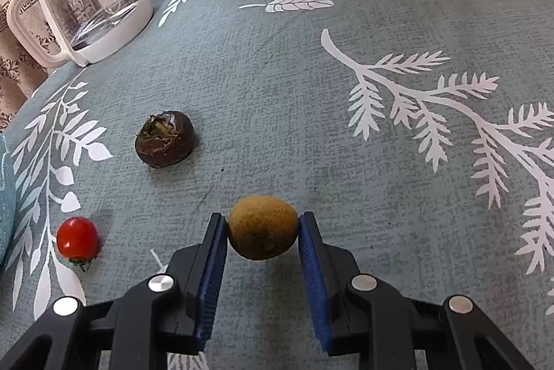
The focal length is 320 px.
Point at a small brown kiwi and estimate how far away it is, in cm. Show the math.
Location: (260, 223)
Endpoints: (262, 195), (262, 259)
Size in pixels = 259 - 195 = 64 px
Actual size ~ 2.4 cm
Distance = focal length * actual size / size in pixels = 320 * 2.4 / 64 = 12.0 cm
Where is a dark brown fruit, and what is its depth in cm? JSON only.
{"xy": [165, 140], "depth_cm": 19.1}
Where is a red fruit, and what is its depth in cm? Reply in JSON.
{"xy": [77, 242], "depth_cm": 16.3}
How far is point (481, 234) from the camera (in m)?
0.105
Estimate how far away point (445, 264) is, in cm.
10.5
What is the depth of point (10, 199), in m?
0.203
